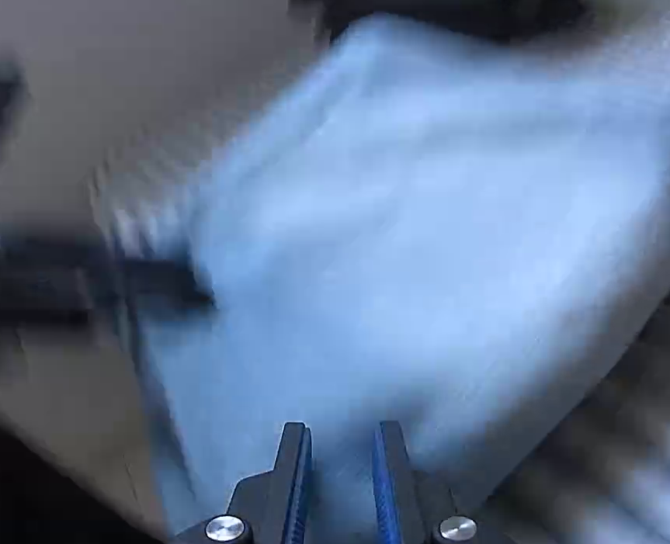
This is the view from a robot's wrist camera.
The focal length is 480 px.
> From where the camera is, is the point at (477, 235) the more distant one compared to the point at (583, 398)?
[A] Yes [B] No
[A] Yes
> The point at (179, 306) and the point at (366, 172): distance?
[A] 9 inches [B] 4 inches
[B] 4 inches
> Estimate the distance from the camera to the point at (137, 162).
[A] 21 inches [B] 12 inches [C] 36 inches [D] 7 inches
[A] 21 inches
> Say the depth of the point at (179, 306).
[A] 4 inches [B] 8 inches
[B] 8 inches
